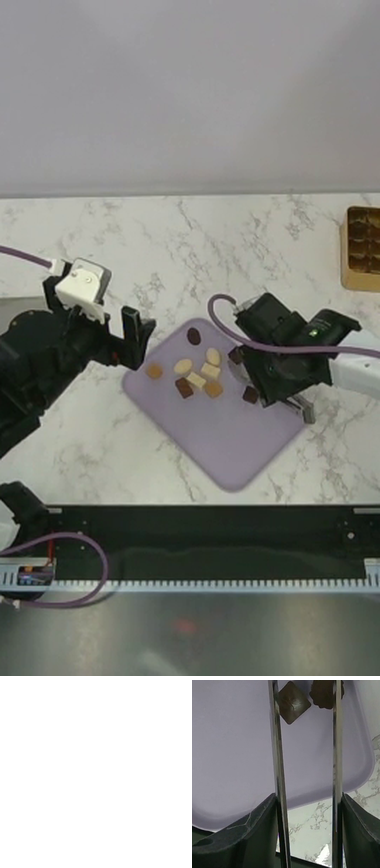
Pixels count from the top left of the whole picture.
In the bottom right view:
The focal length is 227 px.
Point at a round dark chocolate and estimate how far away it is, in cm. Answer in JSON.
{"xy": [327, 688], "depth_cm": 18.4}
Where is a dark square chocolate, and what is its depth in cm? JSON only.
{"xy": [292, 702], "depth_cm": 18.7}
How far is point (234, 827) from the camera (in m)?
0.09
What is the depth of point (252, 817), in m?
0.10
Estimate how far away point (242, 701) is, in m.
0.21
